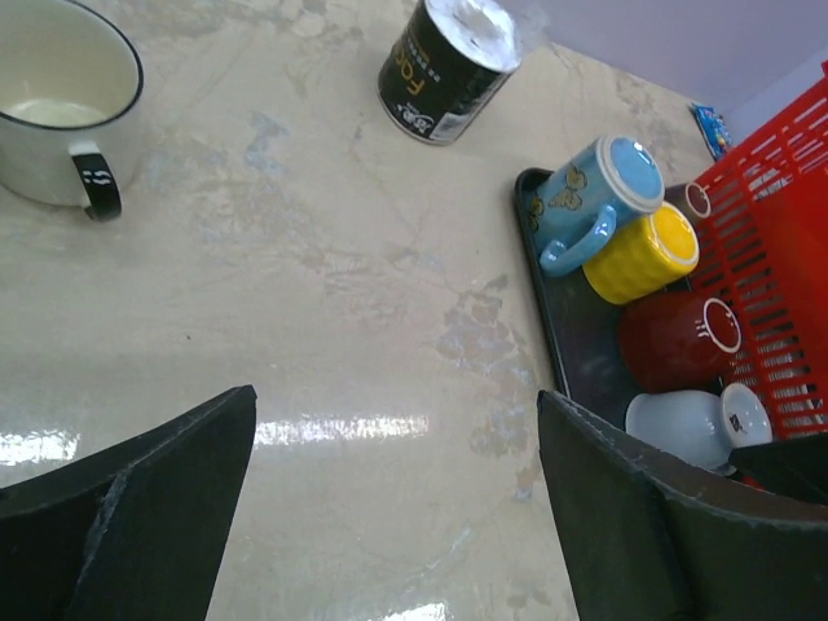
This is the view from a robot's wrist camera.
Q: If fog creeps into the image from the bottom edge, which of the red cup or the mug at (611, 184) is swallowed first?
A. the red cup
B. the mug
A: A
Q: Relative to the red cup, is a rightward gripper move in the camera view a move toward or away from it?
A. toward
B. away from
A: A
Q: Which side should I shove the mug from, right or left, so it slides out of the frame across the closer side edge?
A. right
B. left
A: B
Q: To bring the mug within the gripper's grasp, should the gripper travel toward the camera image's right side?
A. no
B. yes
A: B
